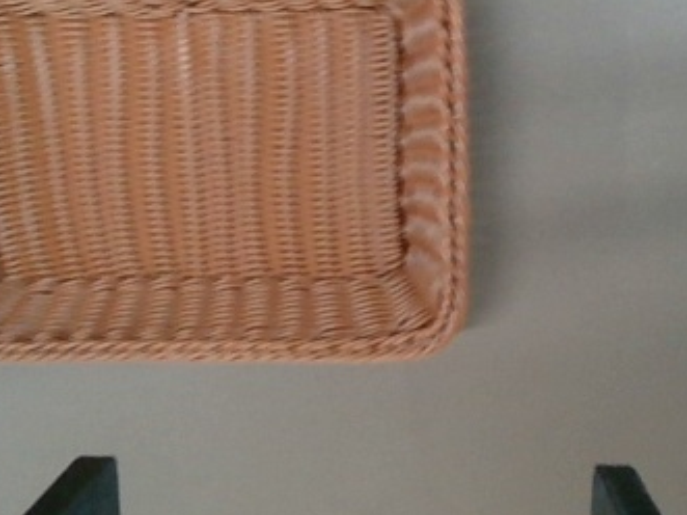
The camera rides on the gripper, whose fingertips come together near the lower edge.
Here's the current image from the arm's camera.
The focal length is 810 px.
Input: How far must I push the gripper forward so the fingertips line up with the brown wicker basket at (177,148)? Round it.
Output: Approximately 0.36 m.
